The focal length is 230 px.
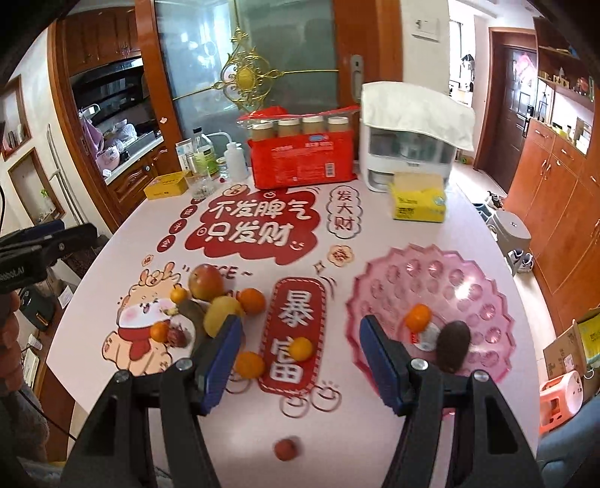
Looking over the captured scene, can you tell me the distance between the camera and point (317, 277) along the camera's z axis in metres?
0.416

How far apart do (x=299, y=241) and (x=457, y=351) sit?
0.366m

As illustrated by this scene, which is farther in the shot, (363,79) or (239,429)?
(363,79)

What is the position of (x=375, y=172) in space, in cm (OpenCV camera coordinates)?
(19.5, -22.3, 54.3)

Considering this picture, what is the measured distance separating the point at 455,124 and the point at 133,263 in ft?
2.906

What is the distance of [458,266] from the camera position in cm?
33.1

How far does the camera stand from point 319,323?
355 mm

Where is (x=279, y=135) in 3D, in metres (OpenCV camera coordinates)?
(-0.057, -0.324, 0.542)

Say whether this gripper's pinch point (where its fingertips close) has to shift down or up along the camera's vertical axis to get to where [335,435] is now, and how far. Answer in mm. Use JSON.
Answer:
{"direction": "down", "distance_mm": 197}

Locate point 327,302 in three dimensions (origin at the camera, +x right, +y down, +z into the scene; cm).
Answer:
(4.6, 7.4, 38.0)

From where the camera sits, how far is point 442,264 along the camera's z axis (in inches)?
13.55

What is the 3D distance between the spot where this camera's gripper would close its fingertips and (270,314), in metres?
0.255

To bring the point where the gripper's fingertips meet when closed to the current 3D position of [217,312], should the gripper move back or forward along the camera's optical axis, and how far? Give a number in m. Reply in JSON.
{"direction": "forward", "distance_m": 0.178}

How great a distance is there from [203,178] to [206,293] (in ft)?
1.414

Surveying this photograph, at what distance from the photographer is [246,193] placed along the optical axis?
0.646m

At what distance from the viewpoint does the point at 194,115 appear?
0.664 m

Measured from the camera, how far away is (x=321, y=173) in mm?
610

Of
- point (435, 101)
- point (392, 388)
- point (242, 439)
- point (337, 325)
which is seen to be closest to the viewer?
point (392, 388)

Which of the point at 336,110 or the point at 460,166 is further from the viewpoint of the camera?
the point at 460,166

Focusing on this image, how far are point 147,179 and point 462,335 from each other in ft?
6.570

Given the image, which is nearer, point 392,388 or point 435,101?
point 392,388

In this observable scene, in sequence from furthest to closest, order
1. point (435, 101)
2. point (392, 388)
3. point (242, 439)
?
point (435, 101) > point (242, 439) > point (392, 388)

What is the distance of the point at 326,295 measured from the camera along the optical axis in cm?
39.0

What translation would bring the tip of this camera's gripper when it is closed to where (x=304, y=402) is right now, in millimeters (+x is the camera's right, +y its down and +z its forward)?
(4, 162, 141)

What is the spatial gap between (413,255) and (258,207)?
0.402 metres

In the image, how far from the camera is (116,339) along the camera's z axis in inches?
13.43

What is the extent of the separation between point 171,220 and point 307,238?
0.416 metres
